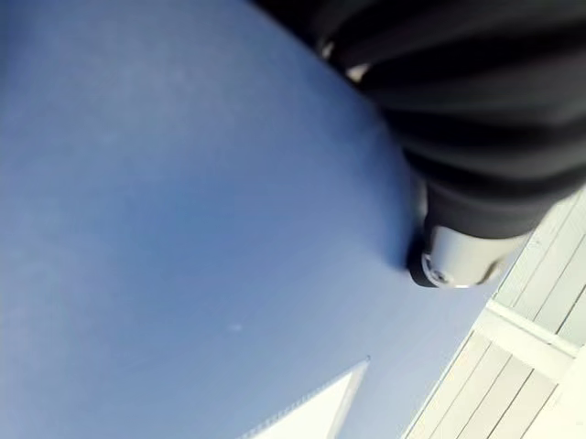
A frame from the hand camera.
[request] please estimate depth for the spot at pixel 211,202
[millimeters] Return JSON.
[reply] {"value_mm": 71}
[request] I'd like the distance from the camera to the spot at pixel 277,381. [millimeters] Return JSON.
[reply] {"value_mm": 118}
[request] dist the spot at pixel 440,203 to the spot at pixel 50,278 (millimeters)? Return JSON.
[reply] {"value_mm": 126}
